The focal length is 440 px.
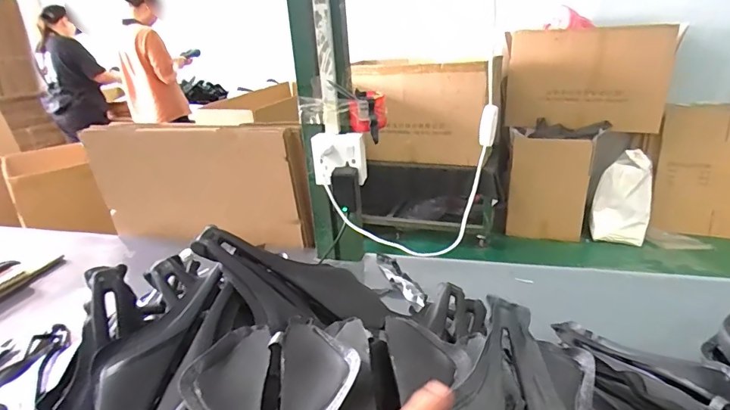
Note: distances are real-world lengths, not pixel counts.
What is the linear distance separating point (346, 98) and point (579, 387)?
0.56m

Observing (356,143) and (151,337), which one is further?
(356,143)

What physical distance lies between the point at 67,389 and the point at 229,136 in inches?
24.12

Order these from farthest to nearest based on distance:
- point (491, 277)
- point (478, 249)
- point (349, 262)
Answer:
point (478, 249), point (349, 262), point (491, 277)

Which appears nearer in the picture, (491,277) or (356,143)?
(356,143)

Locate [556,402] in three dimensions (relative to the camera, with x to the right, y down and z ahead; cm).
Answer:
(15.9, 16.4, 36.2)

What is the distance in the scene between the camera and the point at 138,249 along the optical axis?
0.98m

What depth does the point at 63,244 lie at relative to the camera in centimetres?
104.7

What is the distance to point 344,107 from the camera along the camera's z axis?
78.0 centimetres

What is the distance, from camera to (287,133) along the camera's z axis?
89.0cm

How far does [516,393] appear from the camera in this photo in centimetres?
35.9

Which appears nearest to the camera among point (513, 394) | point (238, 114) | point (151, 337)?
point (513, 394)

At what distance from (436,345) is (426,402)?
0.17 meters

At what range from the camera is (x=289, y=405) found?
0.37 metres

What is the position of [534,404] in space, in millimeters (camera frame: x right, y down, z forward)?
(138, 162, 355)

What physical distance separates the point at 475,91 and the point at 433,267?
6.098ft

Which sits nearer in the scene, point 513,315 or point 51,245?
point 513,315

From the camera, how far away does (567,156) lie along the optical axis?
2613mm

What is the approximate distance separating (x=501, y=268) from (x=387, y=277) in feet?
0.75

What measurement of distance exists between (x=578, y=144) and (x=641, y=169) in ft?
1.21

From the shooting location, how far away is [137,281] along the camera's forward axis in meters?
0.96

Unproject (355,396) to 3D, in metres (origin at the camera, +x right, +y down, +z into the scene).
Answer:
(-0.008, 0.165, 0.376)

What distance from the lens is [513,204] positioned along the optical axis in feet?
9.28
